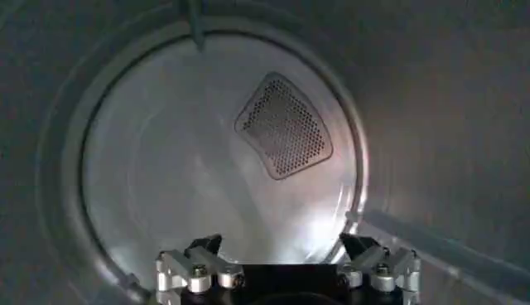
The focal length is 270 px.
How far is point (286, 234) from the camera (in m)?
0.65
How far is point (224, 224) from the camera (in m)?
0.65
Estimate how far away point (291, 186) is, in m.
0.64
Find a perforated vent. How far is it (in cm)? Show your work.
Position in the image: (284, 125)
Opposite edges: (254, 92), (311, 165)
Apparent size = sqrt((311 - 254)**2 + (165 - 92)**2) = 93 px
Physical size ~ 20.7 cm
Depth = focal length * physical size / apparent size = 270 * 20.7 / 93 = 60.1 cm
